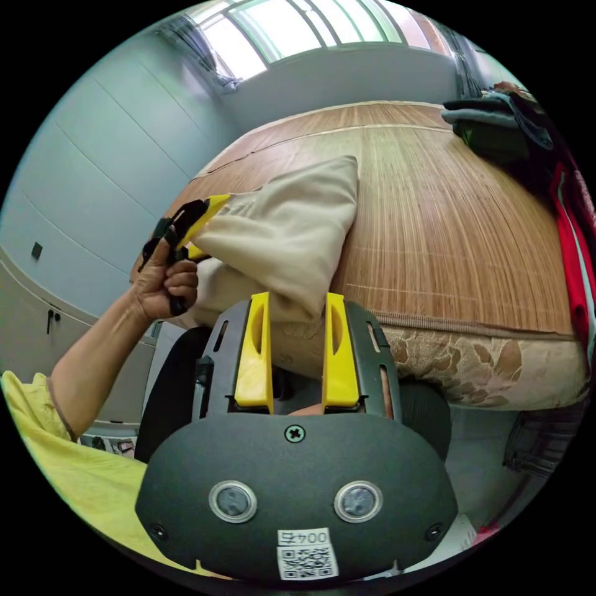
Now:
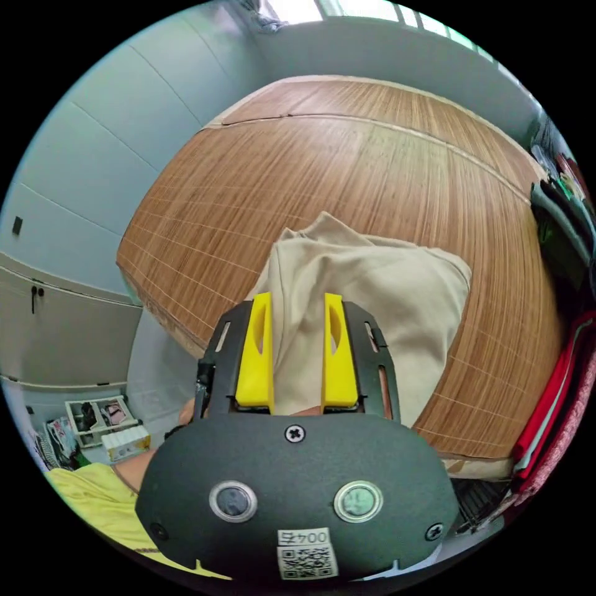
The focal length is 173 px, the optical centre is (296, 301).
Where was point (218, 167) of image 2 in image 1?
[206, 195]
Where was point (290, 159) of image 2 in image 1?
[252, 173]
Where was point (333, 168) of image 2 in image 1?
[279, 167]
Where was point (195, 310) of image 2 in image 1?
hidden
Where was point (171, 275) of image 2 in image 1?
hidden
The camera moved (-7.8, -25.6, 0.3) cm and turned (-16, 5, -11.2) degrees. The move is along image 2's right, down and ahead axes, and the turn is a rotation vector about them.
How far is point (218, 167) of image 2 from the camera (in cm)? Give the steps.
Match in image 1: (206, 195)
Lens distortion: too large to triangulate
Depth ~ 42.0 cm
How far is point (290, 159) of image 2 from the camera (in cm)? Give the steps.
Match in image 1: (252, 173)
Lens distortion: too large to triangulate
Depth ~ 35.6 cm
